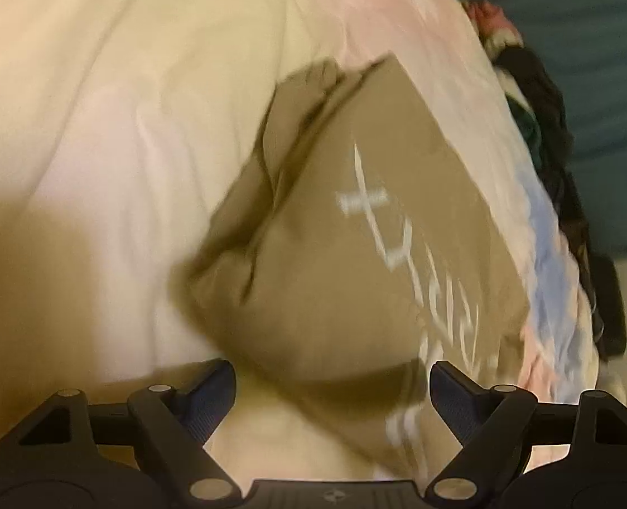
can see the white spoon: No
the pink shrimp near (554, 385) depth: Pink shrimp not visible
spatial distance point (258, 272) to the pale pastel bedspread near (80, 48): 11 centimeters
